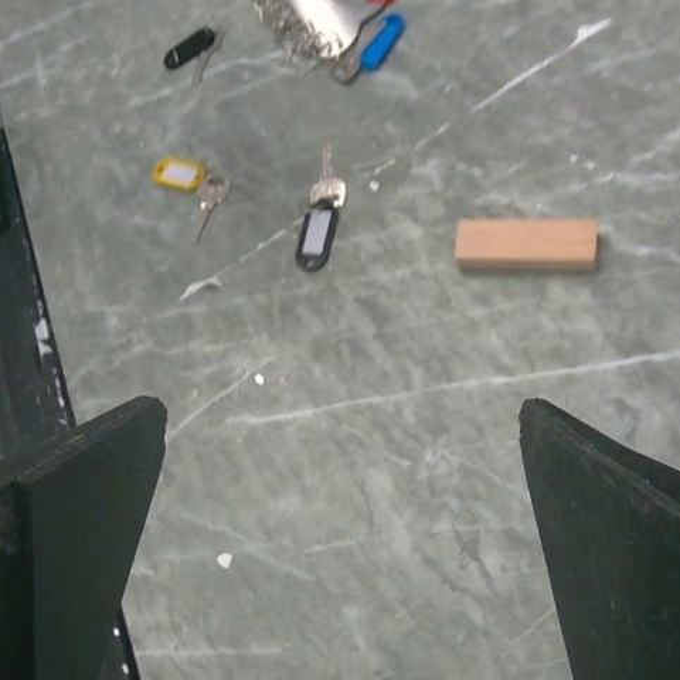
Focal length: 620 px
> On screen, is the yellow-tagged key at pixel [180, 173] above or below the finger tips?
above
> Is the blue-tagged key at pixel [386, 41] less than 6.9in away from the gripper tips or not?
no
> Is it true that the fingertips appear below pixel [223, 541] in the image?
no
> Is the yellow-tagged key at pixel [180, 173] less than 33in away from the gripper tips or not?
yes
